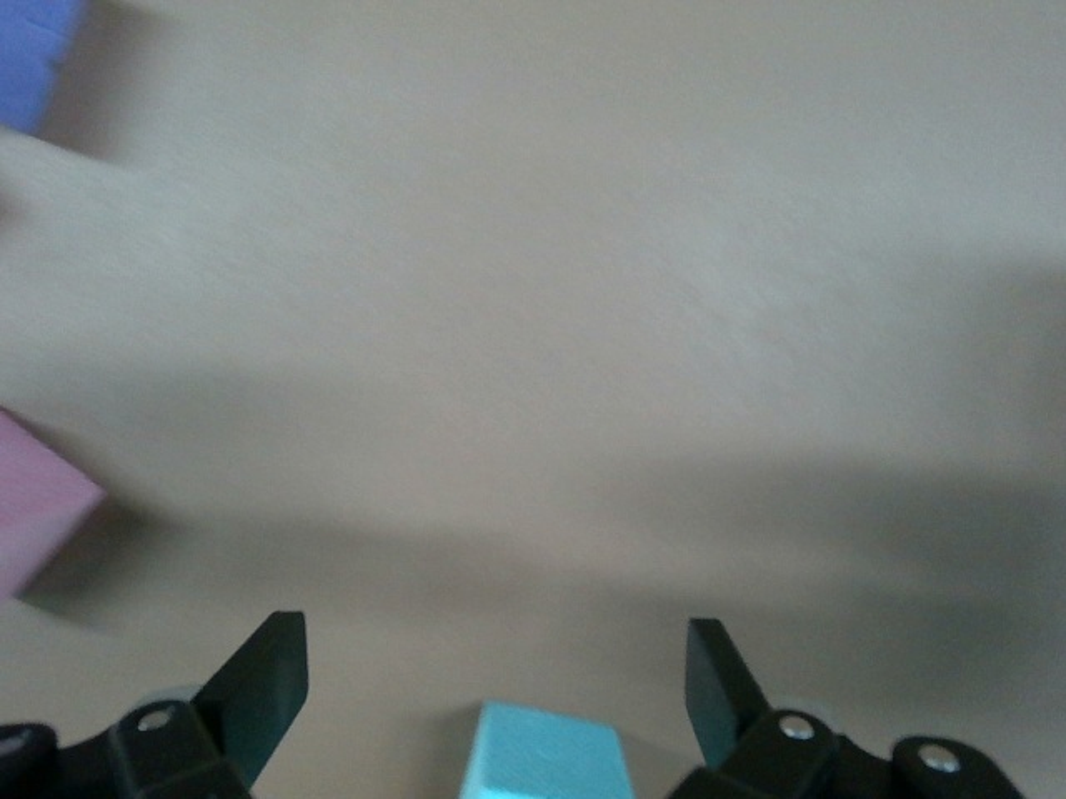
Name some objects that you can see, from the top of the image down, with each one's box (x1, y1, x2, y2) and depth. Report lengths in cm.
- pink block: [0, 411, 103, 601]; 23.7 cm
- blue block: [460, 702, 633, 799]; 23.9 cm

